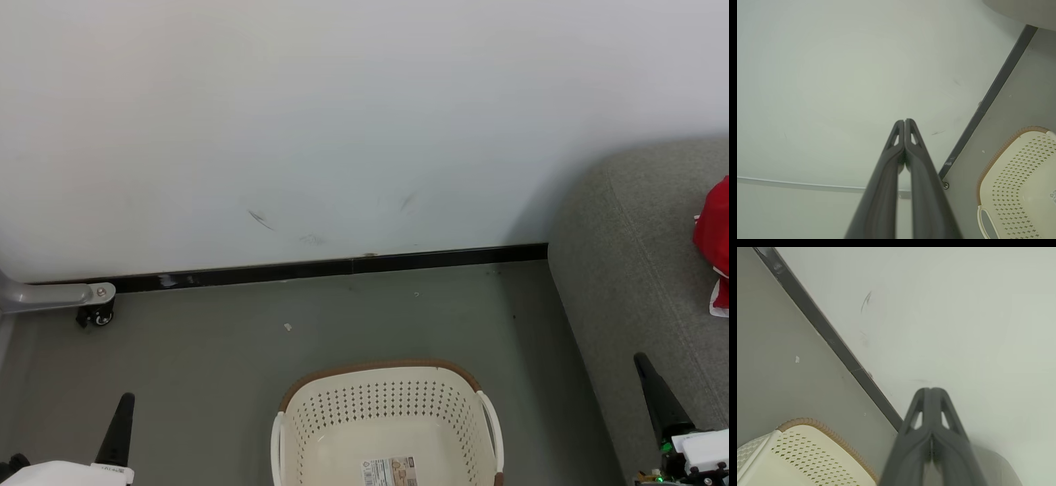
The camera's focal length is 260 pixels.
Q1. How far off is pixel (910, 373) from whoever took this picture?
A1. It's roughly 0.727 m from the lens.

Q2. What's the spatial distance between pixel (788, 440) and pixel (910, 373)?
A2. That's roughly 0.348 m.

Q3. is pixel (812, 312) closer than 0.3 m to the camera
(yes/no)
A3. No.

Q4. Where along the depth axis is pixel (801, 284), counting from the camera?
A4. Roughly 0.637 m.

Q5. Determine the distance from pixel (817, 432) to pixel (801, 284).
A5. I'd say 0.363 m.

